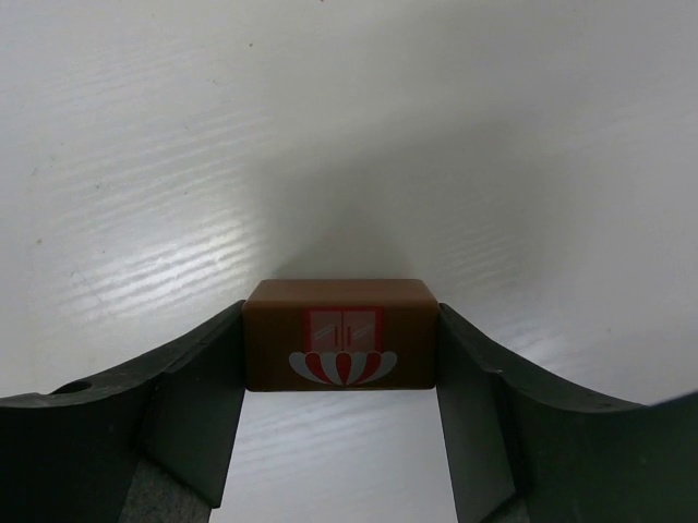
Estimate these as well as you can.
(1) How much jaw opening does the brown block @ (319, 335) require in centimeters? Answer in JSON.
Solution: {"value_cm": 3.7}
(2) how long is the brown block @ (319, 335) actually, not in the image
Give it in centimeters. Answer in JSON.
Solution: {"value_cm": 5.7}
